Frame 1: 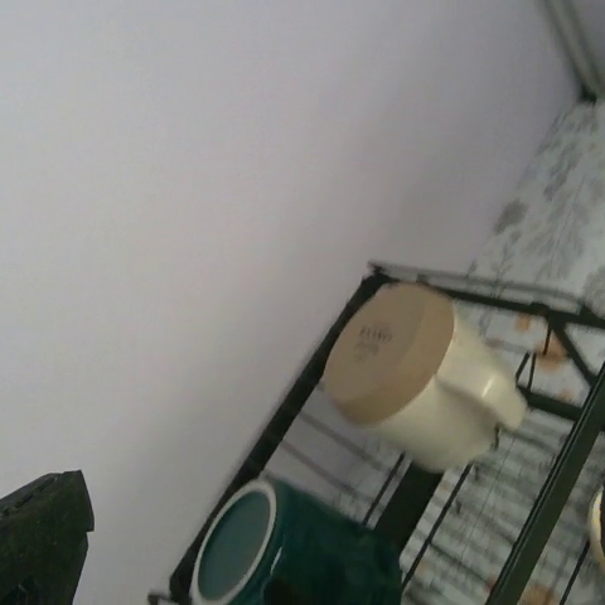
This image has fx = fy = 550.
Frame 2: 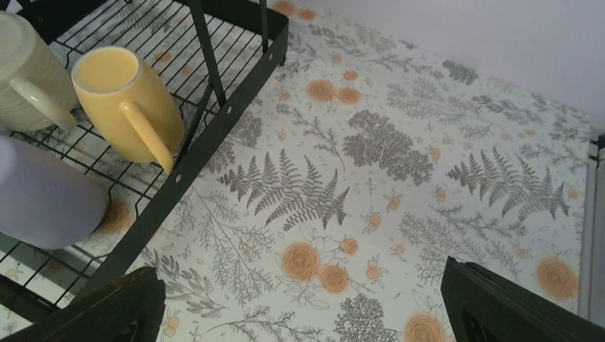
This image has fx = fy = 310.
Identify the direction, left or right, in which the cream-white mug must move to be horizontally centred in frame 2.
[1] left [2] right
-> 2
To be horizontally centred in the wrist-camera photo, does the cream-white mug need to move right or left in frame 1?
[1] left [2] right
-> 1
